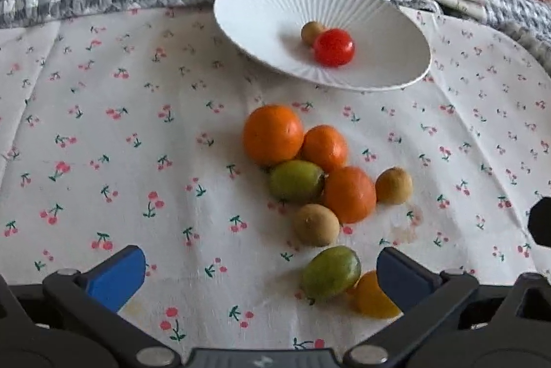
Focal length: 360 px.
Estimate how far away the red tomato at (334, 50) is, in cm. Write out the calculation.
True size ~ 3.6 cm
Opposite edges: (328, 29), (339, 66)
Size in pixels = sqrt((339 - 328)**2 + (66 - 29)**2) = 39 px
Distance from the camera = focal length * true size / size in pixels = 360 * 3.6 / 39 = 33.2 cm
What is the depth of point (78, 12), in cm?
34.2
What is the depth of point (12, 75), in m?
0.287
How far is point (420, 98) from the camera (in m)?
0.334
